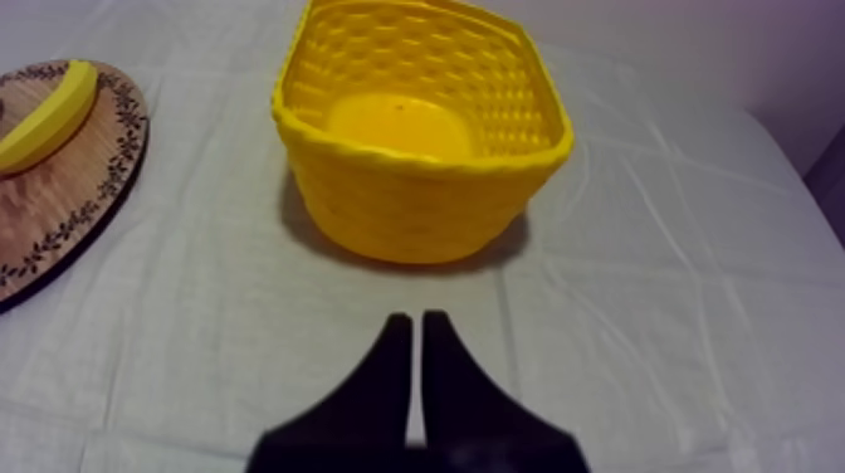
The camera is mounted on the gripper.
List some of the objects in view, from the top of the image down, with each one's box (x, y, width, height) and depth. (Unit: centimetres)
yellow plastic basket: [272, 0, 301, 263]; 41.9 cm
round wooden board: [0, 60, 148, 253]; 27.3 cm
yellow banana: [0, 60, 98, 116]; 28.7 cm

